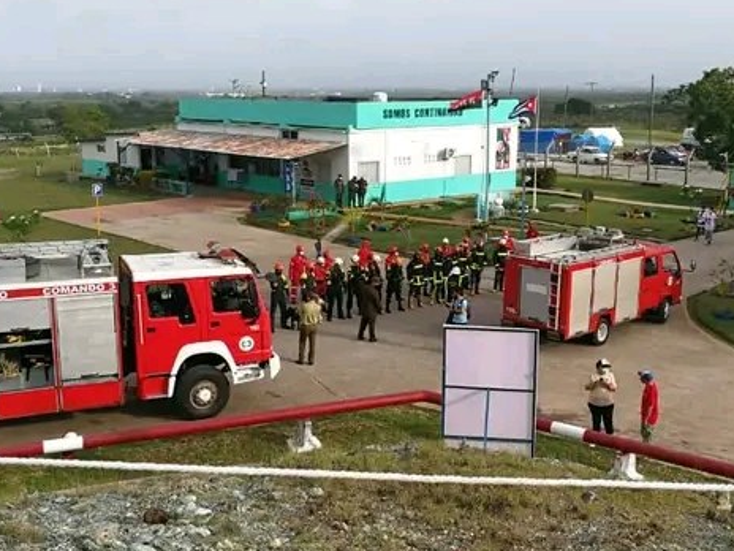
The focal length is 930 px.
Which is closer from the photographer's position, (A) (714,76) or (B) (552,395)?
(B) (552,395)

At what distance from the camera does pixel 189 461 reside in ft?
38.7

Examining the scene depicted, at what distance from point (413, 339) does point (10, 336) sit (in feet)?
28.2

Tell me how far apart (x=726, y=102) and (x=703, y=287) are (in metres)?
29.2

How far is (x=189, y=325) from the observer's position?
44.3 feet

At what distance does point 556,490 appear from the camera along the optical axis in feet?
28.2

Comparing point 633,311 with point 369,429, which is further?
point 633,311

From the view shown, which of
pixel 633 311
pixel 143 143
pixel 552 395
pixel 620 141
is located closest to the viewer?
pixel 552 395

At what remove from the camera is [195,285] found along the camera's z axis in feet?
44.3

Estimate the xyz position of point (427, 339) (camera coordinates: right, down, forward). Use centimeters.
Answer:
(124, 131, 1893)

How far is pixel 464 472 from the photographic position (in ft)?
30.4

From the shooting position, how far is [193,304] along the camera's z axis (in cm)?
1349

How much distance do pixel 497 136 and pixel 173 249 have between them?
20.4 meters

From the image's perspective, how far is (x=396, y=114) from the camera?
40.2 metres

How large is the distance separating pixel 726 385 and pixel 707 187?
3409 cm

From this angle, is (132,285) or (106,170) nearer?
(132,285)

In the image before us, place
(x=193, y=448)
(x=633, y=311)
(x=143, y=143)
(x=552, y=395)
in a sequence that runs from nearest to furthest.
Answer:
(x=193, y=448), (x=552, y=395), (x=633, y=311), (x=143, y=143)

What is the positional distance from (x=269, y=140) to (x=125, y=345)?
30257mm

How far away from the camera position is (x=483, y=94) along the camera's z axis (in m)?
37.3

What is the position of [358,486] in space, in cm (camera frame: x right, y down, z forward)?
(-8, 192, 847)

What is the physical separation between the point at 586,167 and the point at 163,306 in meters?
50.3

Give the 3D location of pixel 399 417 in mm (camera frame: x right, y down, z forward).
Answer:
(476, 2079, 13651)

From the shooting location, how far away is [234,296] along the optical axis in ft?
45.5
